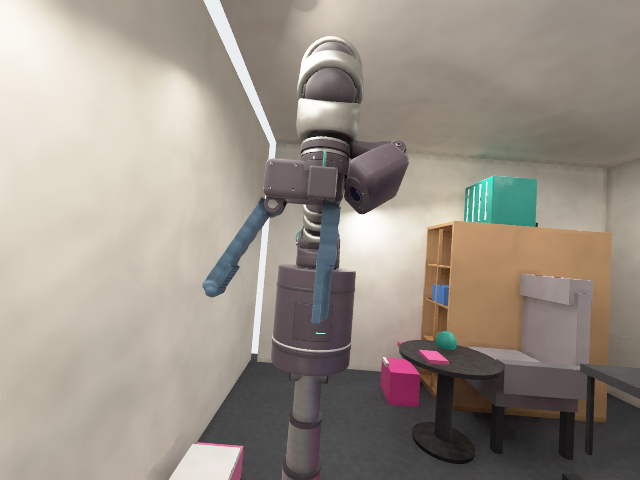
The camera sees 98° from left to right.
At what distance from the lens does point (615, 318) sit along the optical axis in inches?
128.58

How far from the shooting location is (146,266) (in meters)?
1.218

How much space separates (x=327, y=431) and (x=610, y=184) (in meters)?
4.309

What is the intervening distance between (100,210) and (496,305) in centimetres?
305.4

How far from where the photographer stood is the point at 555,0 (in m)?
1.385

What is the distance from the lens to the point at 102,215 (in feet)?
3.126

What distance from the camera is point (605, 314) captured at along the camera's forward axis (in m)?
2.665

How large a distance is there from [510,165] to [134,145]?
396.3 centimetres

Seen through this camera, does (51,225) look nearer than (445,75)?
Yes

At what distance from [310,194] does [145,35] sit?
50.18 inches

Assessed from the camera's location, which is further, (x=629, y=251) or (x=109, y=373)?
(x=629, y=251)

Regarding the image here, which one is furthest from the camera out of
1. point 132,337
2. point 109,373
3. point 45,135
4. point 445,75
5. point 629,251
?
point 629,251

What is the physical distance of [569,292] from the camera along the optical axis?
214.8 centimetres

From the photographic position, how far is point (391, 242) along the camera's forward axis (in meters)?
3.457

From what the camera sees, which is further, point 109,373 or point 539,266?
point 539,266

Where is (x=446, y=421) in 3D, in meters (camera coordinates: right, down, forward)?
(0.944, 1.354, 2.096)

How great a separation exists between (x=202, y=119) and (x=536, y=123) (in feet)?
9.318

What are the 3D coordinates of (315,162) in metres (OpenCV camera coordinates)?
(-0.005, -0.090, 0.326)

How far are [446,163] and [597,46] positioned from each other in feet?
6.124

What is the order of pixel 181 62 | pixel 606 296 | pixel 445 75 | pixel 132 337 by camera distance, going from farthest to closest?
pixel 606 296, pixel 445 75, pixel 181 62, pixel 132 337

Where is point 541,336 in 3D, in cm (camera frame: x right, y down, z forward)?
(191.4, 83.4, 242.7)

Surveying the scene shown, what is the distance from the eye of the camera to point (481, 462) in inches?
77.22

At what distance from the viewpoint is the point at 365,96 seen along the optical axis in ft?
7.698
